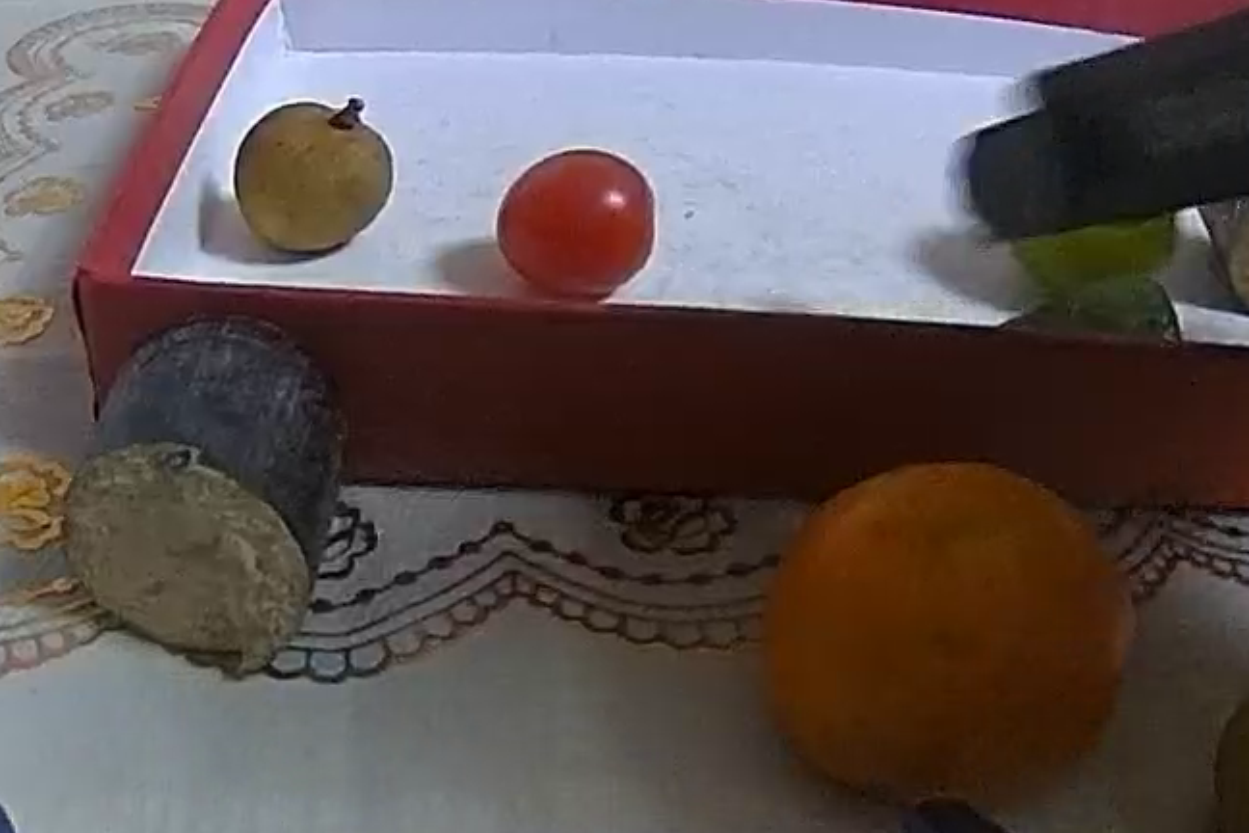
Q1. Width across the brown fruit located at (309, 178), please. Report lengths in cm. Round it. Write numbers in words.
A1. three centimetres

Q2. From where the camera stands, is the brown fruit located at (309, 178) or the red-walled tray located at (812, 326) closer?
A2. the red-walled tray

